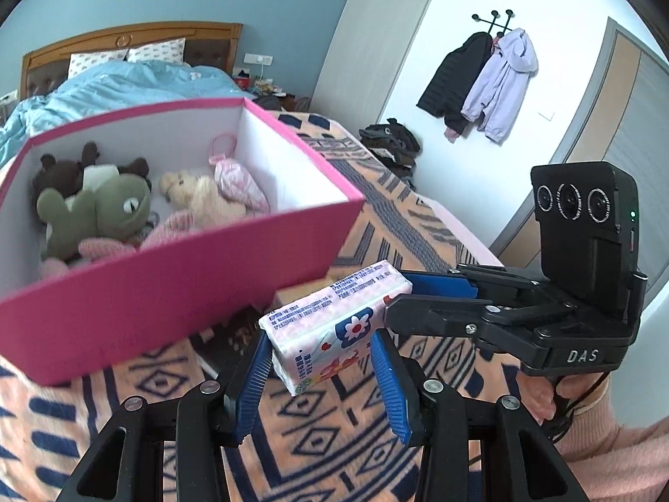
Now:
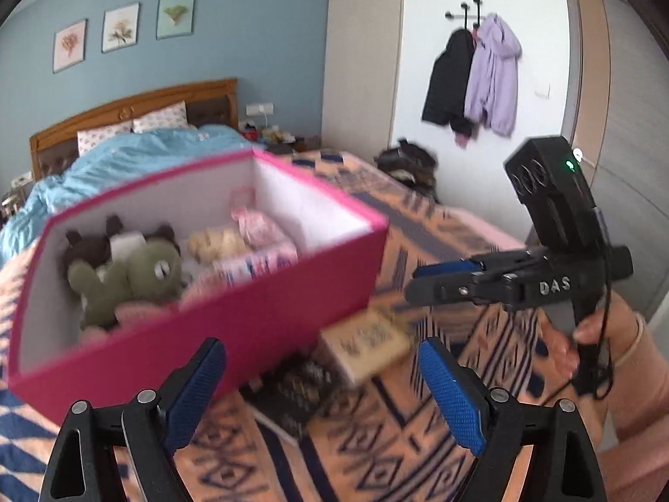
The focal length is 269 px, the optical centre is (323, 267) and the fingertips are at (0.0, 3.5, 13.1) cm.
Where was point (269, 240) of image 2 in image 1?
[242, 191]
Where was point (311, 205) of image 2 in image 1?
[290, 164]
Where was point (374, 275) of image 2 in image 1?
[339, 245]
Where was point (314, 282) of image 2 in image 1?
[280, 241]
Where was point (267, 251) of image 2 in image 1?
[238, 202]
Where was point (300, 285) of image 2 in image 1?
[265, 242]
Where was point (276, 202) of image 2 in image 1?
[256, 155]
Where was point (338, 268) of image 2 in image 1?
[306, 231]
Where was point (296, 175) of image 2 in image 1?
[281, 133]
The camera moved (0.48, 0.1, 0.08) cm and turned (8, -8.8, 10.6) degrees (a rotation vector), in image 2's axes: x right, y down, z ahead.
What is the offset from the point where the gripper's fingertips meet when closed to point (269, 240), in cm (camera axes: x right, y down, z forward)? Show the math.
Match in image 1: (242, 191)
Lens distortion: small
With the camera's turn undone = (242, 191) rotated by (-8, 8.8, -10.6) degrees = (278, 243)
Disparity in x = 278 − 269 = 9 px, too small to triangulate
Depth ≈ 28.8 cm
Right of the camera = (x − centre x) × depth ÷ focal length = (269 − 323) × 28.8 ÷ 269 = -5.8 cm
Down from the camera = (y − centre y) × depth ÷ focal length = (240 − 267) × 28.8 ÷ 269 = -2.9 cm
From the fingertips = (right, down, depth) − fingertips = (-5.8, -2.9, 28.8) − (0.0, 3.5, 13.1) = (-5.8, -6.4, 15.7) cm
Between the fingers? no
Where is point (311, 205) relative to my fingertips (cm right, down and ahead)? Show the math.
Match in image 1: (290, 164)
Lens distortion: small
With the camera's turn undone = (290, 164) rotated by (-8, 8.8, -10.6) degrees = (318, 210)
Disparity in x = 318 − 311 = 7 px, too small to triangulate
Depth ≈ 27.3 cm
Right of the camera = (x − centre x) × depth ÷ focal length = (311 − 323) × 27.3 ÷ 269 = -1.2 cm
Down from the camera = (y − centre y) × depth ÷ focal length = (205 − 267) × 27.3 ÷ 269 = -6.3 cm
From the fingertips = (right, down, depth) − fingertips = (-1.2, -6.3, 27.3) − (0.0, 3.5, 13.1) = (-1.2, -9.8, 14.2) cm
Between the fingers? no
